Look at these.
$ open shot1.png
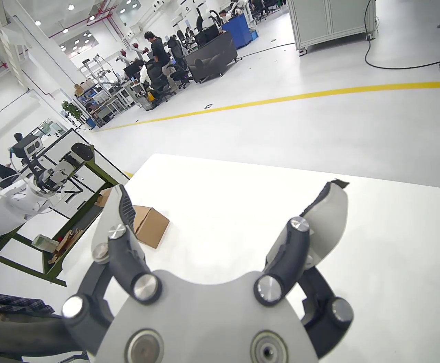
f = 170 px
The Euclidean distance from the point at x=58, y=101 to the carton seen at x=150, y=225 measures 5.38 meters.
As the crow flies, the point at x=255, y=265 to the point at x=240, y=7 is 4.26 meters.
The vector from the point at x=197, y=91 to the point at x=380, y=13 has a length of 3.39 meters.
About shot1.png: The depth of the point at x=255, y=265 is 0.30 meters.
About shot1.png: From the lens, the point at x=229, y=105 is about 2.07 meters away.
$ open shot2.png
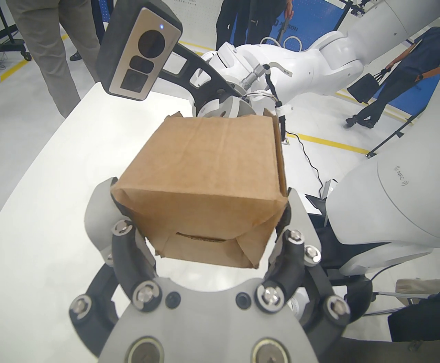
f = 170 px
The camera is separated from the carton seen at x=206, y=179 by 0.08 meters.
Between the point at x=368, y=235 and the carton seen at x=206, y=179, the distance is 0.44 meters.
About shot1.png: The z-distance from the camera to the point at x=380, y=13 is 2.29 meters.
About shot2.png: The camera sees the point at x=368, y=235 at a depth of 0.33 meters.
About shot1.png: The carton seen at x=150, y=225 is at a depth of 0.41 meters.
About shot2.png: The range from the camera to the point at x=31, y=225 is 0.29 meters.
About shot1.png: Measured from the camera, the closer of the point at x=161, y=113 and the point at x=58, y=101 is the point at x=161, y=113.
